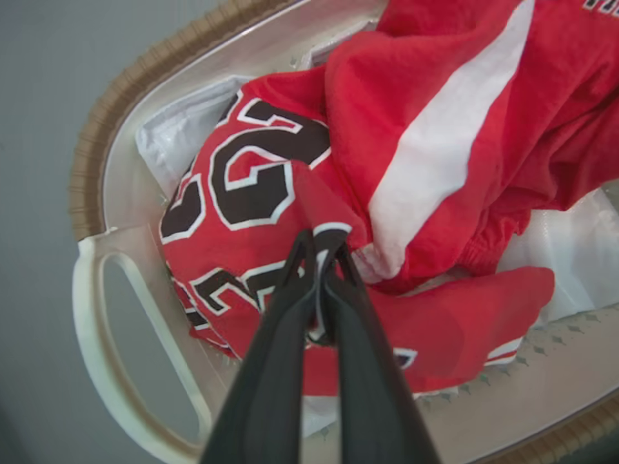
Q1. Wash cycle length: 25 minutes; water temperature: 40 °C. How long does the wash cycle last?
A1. 25 minutes

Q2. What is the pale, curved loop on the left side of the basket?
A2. A handle

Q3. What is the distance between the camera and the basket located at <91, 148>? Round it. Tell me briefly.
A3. Roughly 13cm from the viewpoint.

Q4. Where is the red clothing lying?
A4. It is lying inside the basket.

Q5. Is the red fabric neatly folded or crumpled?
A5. The red fabric is crumpled.

